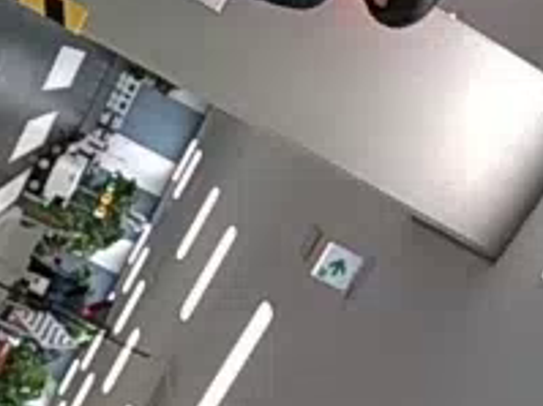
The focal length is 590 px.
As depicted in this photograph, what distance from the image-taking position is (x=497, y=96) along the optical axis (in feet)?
7.939

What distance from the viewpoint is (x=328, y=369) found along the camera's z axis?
132.30 inches

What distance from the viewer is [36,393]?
9.135 m

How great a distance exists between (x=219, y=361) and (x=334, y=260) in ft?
6.965

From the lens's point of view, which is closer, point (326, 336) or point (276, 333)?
point (326, 336)

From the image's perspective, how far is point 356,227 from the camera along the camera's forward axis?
13.076 ft

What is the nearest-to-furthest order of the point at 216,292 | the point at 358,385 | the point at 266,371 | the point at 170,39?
the point at 170,39 → the point at 358,385 → the point at 266,371 → the point at 216,292

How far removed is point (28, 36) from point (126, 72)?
776.6cm

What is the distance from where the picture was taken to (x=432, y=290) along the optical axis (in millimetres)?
2872

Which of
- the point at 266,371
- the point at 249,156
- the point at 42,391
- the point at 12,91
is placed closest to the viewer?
the point at 266,371

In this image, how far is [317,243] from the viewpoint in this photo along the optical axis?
4.455m

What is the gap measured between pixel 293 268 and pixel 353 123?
2436 millimetres

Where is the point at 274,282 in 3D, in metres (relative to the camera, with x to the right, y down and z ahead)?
(0.010, 0.654, 4.897)

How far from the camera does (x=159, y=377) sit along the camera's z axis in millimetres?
6574

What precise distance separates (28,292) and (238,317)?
525.1cm

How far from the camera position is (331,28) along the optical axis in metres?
2.261

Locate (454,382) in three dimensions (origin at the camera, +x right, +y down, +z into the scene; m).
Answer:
(0.706, 0.711, 2.417)

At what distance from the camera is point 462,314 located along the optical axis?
2.585 metres

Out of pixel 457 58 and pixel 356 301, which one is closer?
pixel 457 58

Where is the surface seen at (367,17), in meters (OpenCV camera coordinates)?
(0.332, -0.669, 2.278)

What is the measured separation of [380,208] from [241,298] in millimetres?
2021

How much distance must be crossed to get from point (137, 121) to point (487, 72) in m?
10.778

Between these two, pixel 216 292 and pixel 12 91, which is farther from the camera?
pixel 216 292
